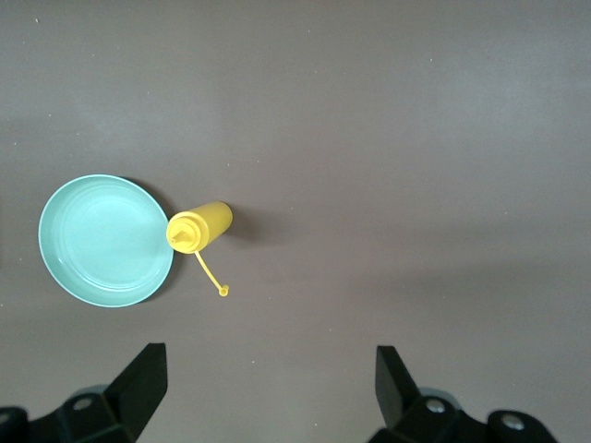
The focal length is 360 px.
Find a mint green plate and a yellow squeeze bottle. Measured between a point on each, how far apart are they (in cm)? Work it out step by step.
Mint green plate: pixel (103, 245), depth ~ 53.6 cm
Yellow squeeze bottle: pixel (194, 228), depth ~ 38.0 cm
Gap across the image ~ 18.5 cm
Depth gap = 53.6 - 38.0 = 15.6 cm
Distance = sqrt(gap across the image**2 + depth gap**2) = sqrt(18.5**2 + 15.6**2) = 24.2 cm
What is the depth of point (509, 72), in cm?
48.5
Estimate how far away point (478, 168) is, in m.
0.51
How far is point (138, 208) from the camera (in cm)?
52.3
